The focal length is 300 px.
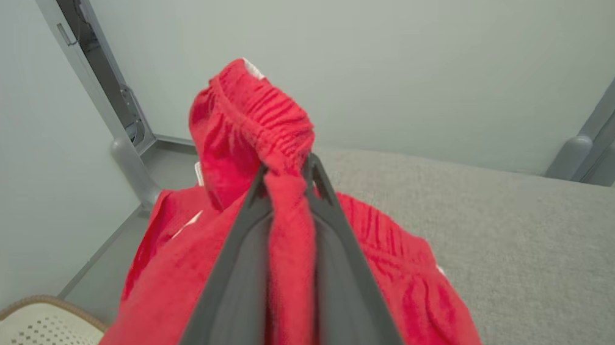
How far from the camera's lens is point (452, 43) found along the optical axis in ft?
1.530

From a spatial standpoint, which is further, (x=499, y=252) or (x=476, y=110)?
(x=476, y=110)

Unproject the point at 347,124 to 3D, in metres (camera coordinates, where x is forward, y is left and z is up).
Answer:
(0.622, -0.084, 0.102)

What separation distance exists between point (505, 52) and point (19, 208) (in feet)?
2.495

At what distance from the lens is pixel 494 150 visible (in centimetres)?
57.5

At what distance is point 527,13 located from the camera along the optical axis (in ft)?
1.352

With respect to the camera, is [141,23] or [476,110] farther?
[141,23]

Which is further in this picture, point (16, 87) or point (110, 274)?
point (110, 274)

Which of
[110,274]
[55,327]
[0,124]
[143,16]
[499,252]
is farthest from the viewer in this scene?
[143,16]

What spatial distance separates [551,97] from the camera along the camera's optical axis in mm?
483

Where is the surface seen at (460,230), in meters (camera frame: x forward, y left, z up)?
(0.249, -0.121, -0.045)

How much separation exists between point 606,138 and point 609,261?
16.12 inches

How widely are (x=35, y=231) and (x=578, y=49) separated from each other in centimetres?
85.3

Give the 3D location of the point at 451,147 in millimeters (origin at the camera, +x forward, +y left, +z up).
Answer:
(595, -276, 50)

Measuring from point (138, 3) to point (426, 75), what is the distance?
0.578 meters

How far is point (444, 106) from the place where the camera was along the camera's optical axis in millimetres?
541

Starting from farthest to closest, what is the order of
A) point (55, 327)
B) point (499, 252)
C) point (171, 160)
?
point (171, 160), point (55, 327), point (499, 252)

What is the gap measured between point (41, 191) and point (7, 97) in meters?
0.151

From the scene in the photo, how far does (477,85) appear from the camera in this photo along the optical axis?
0.500 m

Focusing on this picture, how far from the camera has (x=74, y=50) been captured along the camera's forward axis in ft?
1.362

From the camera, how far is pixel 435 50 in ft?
1.576

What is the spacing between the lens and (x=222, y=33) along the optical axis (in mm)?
556

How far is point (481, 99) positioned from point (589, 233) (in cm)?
32.8
